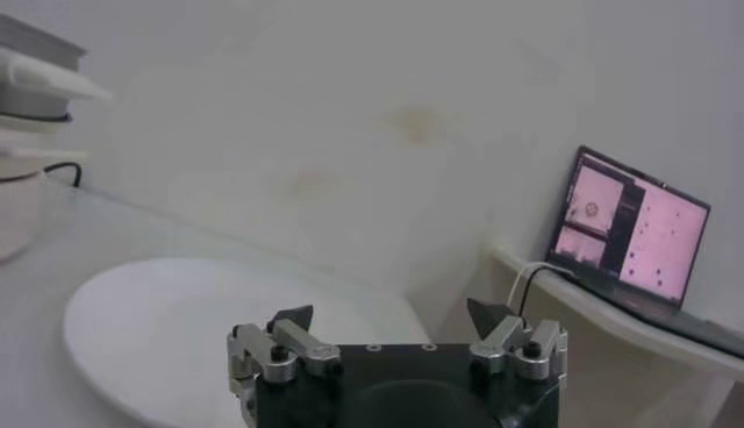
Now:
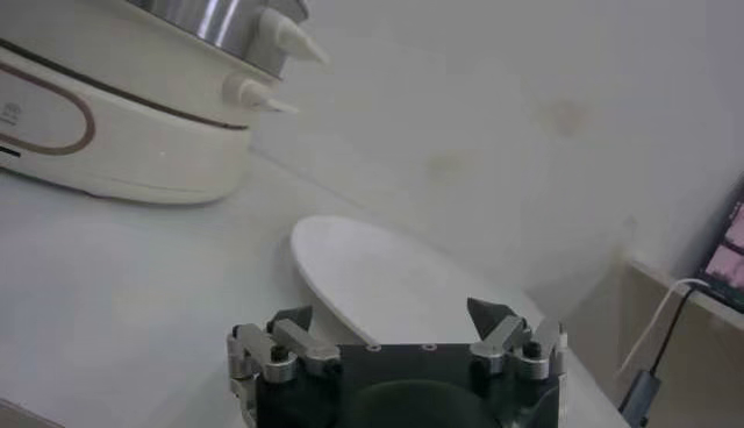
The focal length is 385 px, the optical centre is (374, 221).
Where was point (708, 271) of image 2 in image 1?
[557, 251]
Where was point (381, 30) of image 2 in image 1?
[218, 55]
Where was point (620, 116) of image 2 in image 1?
[462, 121]
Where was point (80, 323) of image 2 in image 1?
out of view
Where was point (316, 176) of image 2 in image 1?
[171, 210]
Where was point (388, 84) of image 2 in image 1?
[234, 108]
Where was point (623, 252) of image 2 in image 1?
[487, 245]
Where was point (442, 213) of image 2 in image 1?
[310, 231]
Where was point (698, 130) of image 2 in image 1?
[529, 127]
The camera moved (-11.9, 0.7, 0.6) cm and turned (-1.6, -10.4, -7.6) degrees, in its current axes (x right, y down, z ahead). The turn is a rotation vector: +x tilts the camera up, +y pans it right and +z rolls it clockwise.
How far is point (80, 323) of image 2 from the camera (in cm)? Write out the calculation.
Match in image 1: out of view, so can't triangulate
Estimated depth: about 20.0 cm
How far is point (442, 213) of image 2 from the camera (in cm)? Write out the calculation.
Match in image 1: (310, 231)
Lens distortion: small
With the camera's turn undone = (310, 231) rotated by (1.6, 10.4, 7.6) degrees = (380, 216)
Disparity in x = 380 - 442 = -62 px
Pixels from centre = 380 - 374 = 6 px
Depth = (focal length * move right - pixels from centre * move ahead) / disparity = (385 * (-11.9) - 6 * 0.6) / (-62) = (-4581.5 - 3.6) / (-62) = -4585.1 / (-62) = 74.0 cm
